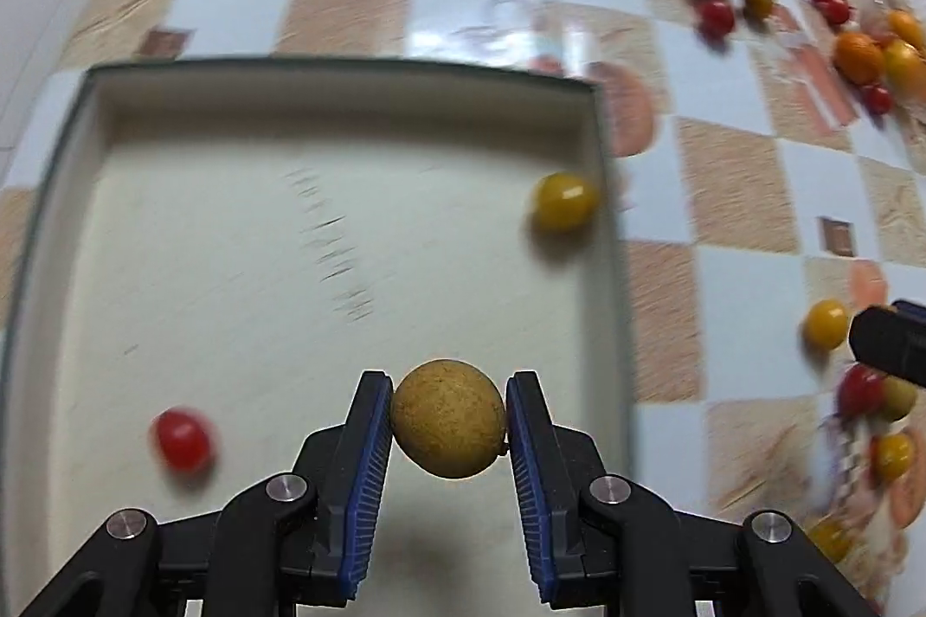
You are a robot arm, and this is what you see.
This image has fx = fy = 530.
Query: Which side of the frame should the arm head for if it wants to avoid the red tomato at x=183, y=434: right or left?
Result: Right.
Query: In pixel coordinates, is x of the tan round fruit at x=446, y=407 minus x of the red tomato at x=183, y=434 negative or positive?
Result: Positive.
